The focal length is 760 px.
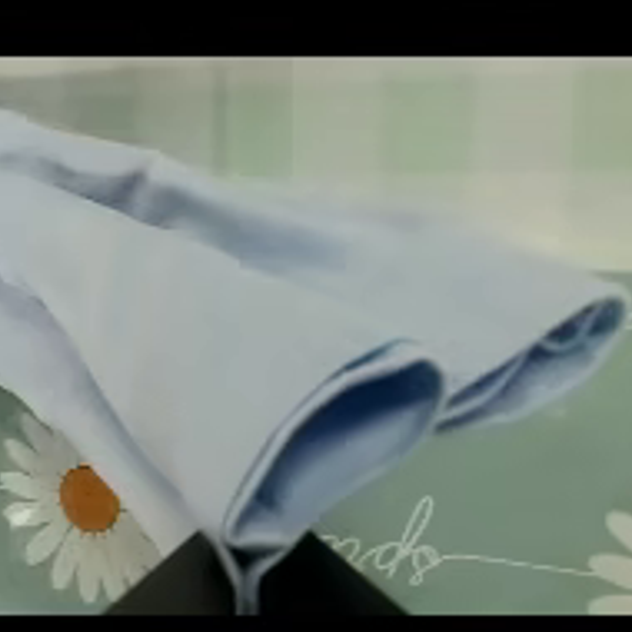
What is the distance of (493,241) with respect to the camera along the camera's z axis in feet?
1.147

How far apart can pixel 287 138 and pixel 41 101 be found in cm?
13.8

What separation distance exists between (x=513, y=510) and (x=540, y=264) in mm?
115

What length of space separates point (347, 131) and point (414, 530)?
0.195 meters

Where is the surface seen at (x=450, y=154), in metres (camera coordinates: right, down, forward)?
(0.059, -0.071, 0.350)

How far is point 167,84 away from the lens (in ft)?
1.251

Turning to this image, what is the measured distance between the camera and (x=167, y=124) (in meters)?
0.384

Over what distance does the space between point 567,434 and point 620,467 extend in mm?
26

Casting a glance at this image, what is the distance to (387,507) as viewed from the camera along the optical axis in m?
0.379

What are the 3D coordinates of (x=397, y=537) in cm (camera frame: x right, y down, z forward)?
(4.1, 11.1, 38.0)

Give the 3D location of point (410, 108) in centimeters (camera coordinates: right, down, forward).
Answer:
(4.1, -9.2, 35.3)

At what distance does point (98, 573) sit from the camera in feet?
1.371

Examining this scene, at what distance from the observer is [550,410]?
0.352 m

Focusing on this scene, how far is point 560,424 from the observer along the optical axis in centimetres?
35.3

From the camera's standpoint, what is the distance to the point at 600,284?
339 millimetres

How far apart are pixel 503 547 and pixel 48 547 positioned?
253mm

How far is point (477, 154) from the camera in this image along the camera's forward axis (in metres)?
0.348

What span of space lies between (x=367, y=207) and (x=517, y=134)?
2.75 inches
